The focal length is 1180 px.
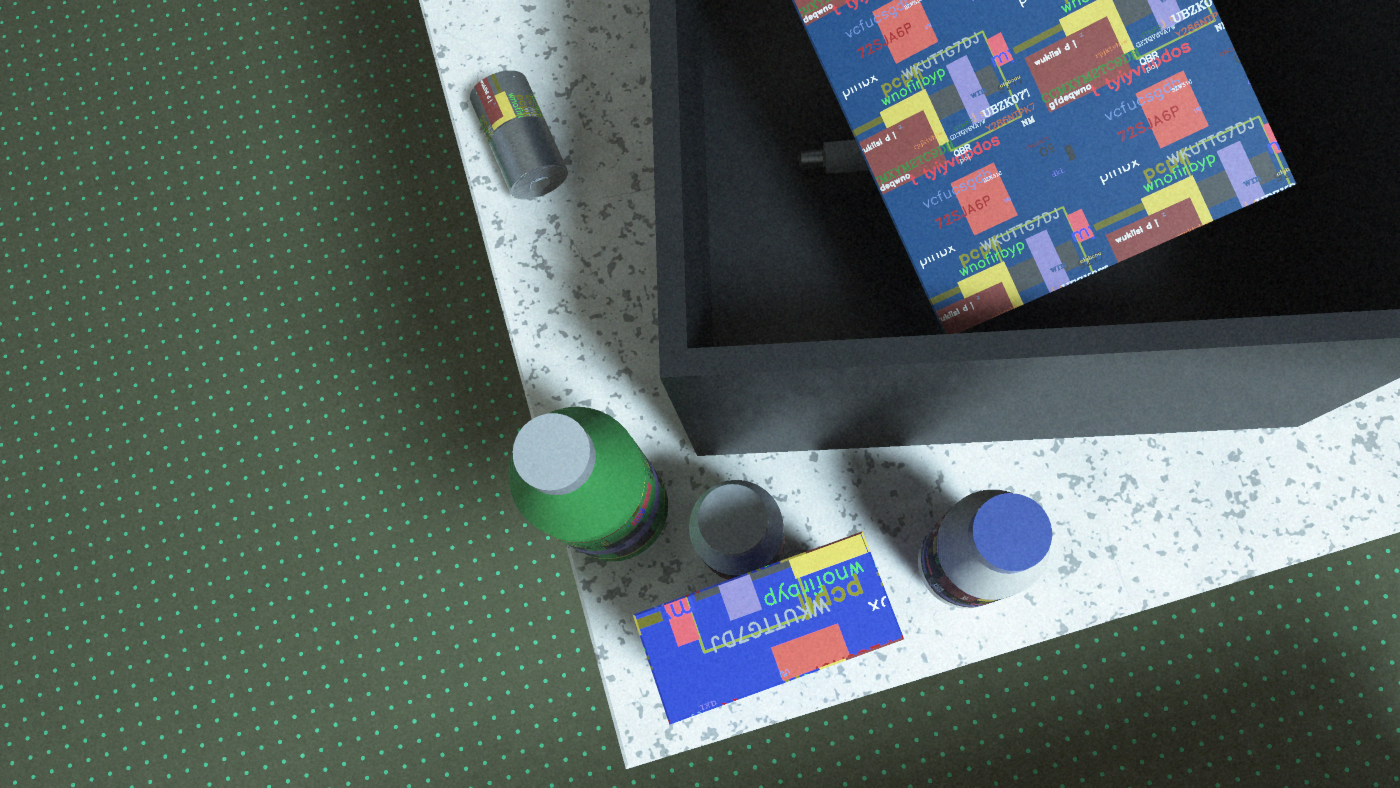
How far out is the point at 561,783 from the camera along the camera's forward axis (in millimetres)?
1277

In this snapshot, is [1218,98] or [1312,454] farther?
[1312,454]

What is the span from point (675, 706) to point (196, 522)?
112.2 centimetres

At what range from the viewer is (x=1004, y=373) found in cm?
45.7

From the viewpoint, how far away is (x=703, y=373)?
44.4cm

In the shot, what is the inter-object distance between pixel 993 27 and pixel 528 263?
272mm

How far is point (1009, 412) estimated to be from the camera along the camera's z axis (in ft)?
1.738

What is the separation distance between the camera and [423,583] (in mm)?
1339

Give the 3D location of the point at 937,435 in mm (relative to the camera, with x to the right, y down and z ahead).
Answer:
(116, 20, 577)

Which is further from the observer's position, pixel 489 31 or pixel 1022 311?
pixel 489 31

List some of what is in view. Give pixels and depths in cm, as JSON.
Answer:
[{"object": "box", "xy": [767, 627], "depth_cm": 41.8}]

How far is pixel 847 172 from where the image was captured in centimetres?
63.5

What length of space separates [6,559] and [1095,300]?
51.16 inches

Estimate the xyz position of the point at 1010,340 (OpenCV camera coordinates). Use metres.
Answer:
(0.115, -0.020, 0.437)

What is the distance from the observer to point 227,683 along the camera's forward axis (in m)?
1.331

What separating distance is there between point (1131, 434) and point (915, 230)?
0.169 metres

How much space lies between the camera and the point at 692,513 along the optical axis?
0.537 m

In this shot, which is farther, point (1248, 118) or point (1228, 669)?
point (1228, 669)
